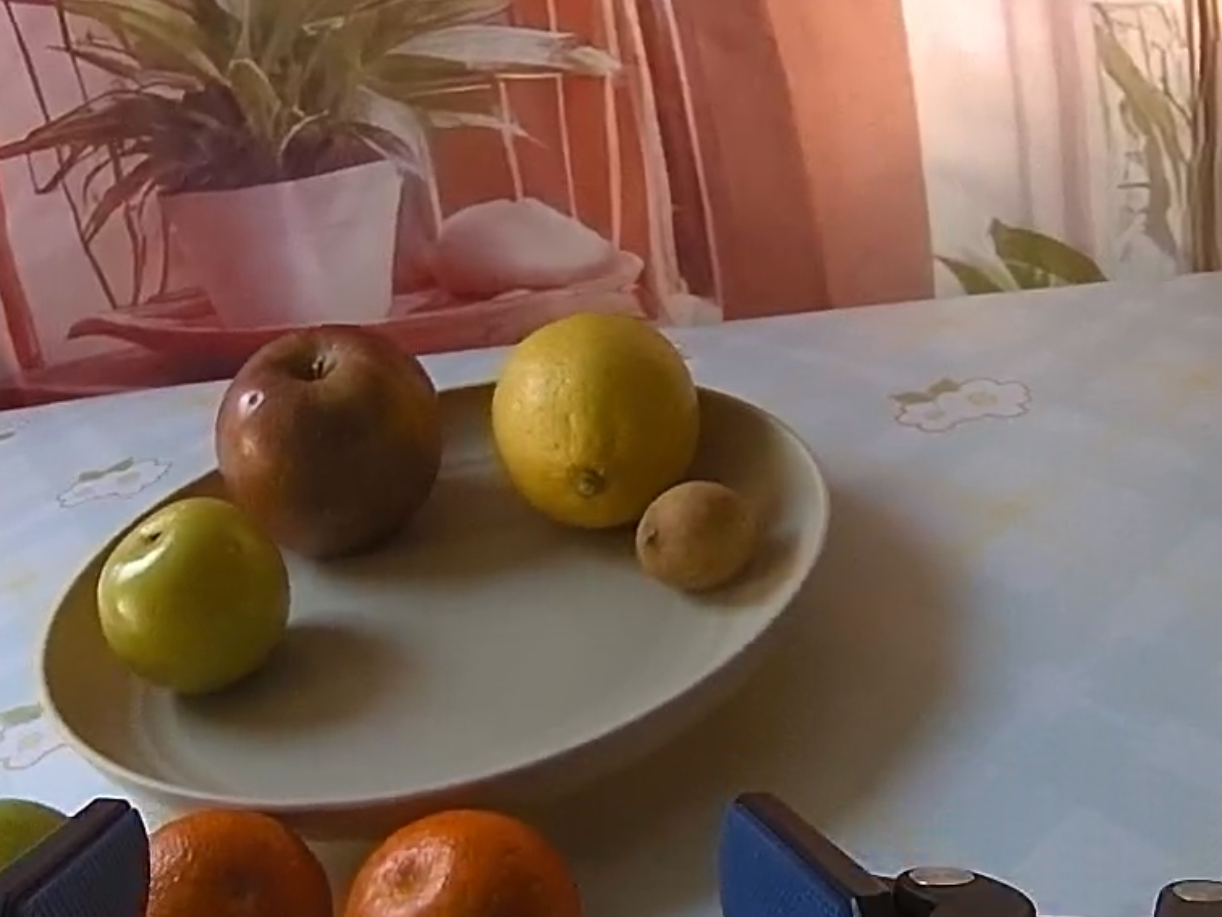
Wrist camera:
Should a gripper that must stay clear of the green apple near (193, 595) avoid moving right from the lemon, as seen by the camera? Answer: no
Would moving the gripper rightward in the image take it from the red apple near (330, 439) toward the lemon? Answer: yes
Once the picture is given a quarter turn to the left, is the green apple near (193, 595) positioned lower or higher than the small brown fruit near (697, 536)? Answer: lower
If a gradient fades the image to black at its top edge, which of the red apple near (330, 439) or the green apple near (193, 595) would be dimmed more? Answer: the red apple
